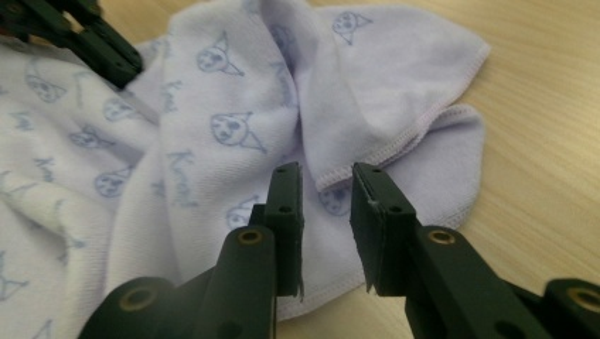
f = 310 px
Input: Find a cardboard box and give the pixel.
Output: I can't tell, because I don't see any cardboard box.
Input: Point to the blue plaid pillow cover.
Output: I can't tell, because I don't see any blue plaid pillow cover.
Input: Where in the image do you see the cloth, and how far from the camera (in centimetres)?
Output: (x=234, y=85), 17.3 centimeters
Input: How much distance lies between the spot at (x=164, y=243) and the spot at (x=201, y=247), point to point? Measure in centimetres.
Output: My estimate is 2.1 centimeters.
